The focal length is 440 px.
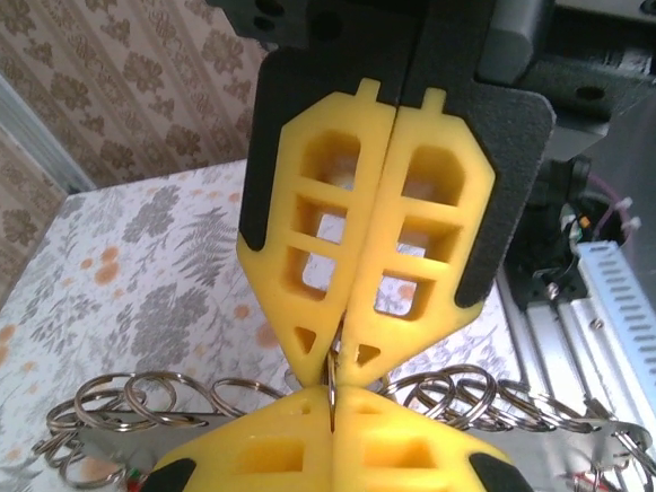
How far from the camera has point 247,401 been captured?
462mm

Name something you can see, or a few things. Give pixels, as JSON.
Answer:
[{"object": "thin keyring", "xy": [331, 379]}]

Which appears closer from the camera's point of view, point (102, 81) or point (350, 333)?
point (350, 333)

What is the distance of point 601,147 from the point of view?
1.877 ft

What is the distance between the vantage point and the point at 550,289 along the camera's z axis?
450 millimetres

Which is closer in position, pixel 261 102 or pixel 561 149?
pixel 261 102

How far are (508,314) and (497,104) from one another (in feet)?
1.379

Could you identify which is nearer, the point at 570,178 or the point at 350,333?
the point at 350,333

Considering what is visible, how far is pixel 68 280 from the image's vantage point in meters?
0.664

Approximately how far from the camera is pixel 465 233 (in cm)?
8.2

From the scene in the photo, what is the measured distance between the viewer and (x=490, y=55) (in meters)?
0.075

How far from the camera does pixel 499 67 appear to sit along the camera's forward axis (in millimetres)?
75

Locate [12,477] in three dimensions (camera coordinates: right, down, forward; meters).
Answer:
(-0.343, 0.253, 0.470)

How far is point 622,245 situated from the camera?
473 mm

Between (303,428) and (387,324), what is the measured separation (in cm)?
2.7

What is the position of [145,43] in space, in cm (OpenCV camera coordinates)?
(-28.2, -31.2, 67.0)

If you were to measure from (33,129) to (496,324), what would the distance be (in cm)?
82.7

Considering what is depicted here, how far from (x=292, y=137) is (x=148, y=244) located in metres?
0.645
